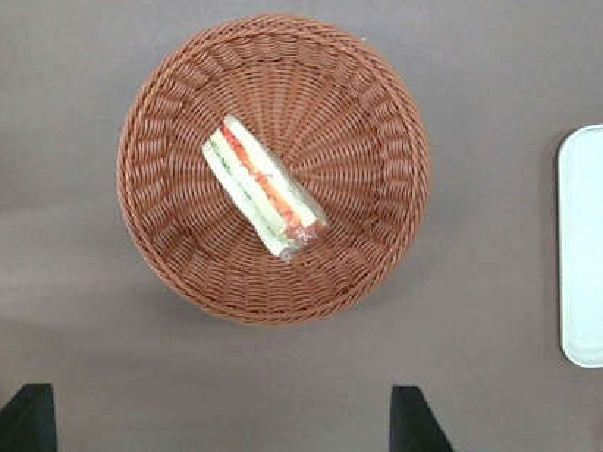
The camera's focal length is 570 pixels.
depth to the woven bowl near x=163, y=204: 0.566m
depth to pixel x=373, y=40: 0.564m
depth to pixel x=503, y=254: 0.619m
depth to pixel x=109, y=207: 0.585m
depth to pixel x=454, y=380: 0.648m
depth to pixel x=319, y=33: 0.504m
